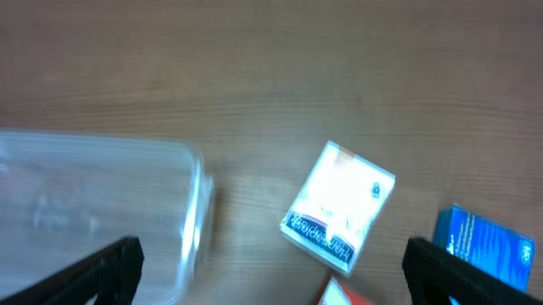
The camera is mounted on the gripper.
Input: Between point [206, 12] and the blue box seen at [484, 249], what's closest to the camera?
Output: Looks like the blue box seen at [484, 249].
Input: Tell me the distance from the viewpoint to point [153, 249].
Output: Close to 313 millimeters.
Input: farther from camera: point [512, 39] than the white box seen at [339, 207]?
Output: yes
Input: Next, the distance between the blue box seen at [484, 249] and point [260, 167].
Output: Looks like 246 millimeters.
